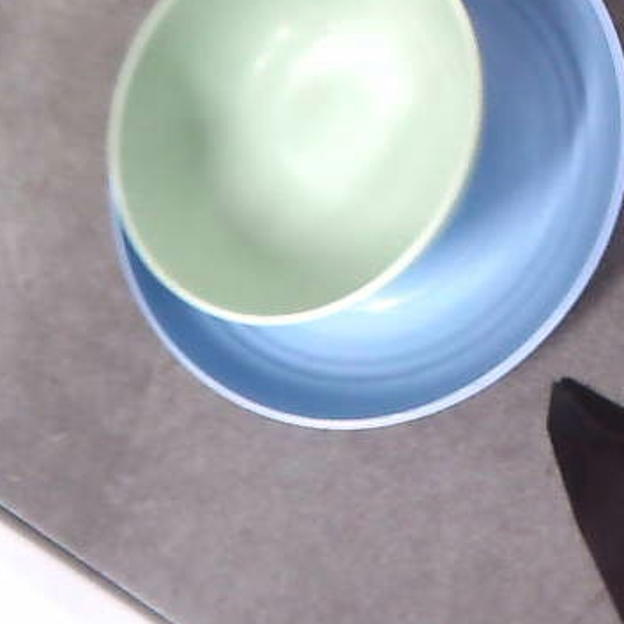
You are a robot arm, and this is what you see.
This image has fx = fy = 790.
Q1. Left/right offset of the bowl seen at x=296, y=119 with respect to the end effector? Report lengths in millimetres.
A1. right by 15

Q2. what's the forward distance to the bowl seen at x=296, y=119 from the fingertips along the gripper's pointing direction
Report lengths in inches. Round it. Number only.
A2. 8

